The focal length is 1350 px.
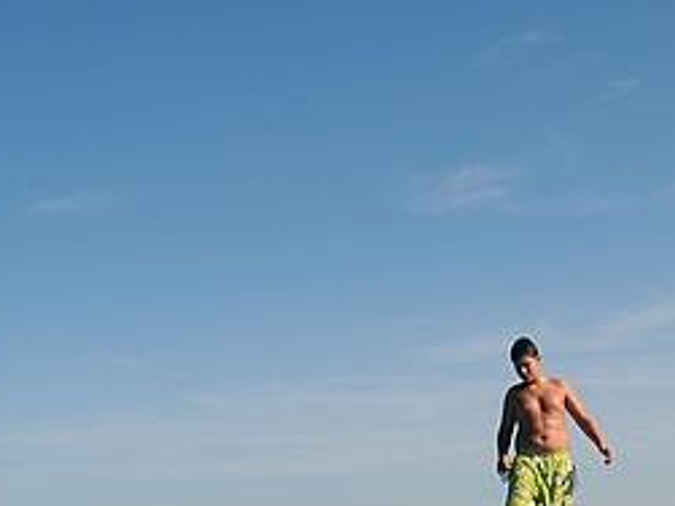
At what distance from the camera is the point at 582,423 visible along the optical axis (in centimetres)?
1014

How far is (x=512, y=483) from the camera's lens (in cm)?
976

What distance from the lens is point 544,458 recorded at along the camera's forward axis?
32.1ft

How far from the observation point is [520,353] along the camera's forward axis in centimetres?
1010

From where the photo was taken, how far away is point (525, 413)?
9943mm
